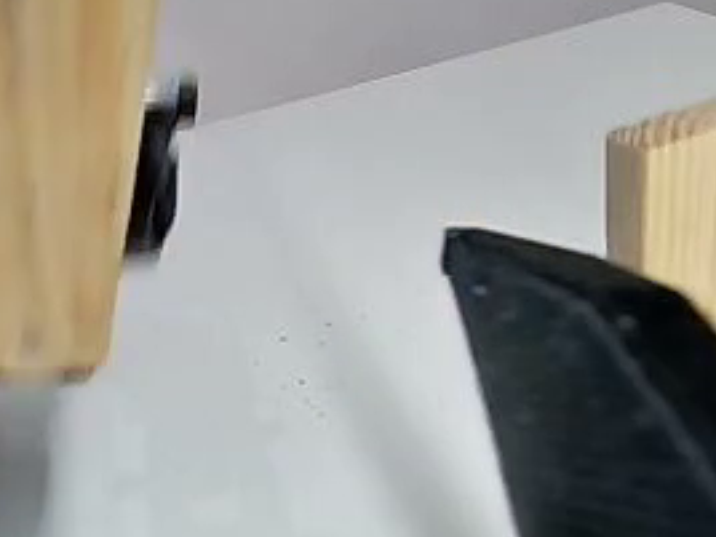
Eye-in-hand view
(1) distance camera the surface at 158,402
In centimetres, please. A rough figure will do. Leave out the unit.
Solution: 51
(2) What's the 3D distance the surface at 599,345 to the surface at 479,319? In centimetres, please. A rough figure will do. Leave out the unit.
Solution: 3
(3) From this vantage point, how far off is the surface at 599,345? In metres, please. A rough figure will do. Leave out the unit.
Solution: 0.07
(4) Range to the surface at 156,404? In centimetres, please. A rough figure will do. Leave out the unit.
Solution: 51
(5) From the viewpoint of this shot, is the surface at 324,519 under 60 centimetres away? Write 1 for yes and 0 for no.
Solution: 1
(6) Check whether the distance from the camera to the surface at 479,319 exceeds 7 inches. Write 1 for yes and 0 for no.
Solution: 0
